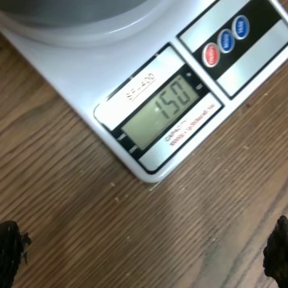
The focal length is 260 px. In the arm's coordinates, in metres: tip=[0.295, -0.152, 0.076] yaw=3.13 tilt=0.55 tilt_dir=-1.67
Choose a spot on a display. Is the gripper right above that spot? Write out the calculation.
Display: at (165, 108)
Spot straight below the gripper: (142, 205)
Offset right in the image ≈ 0.013 m
Offset up in the image ≈ 0.064 m
Image right, in the arm's axes = (cos(yaw), sin(yaw)) = (cos(3.13), sin(3.13)) = (-1.000, 0.012)
Image up, in the arm's axes = (-sin(yaw), cos(yaw)) = (-0.012, -1.000)
Move = offset right · image right + offset up · image up = 0.013 · (-1.000, 0.012) + 0.064 · (-0.012, -1.000) = (-0.014, -0.064) m
Goal = tip + move = (0.295, -0.152) + (-0.014, -0.064) = (0.281, -0.216) m
Length of the move = √((-0.014)² + (-0.064)²) = 0.066 m
Lined up (within 0.02 m)? 0.066 ≥ 0.02, so no
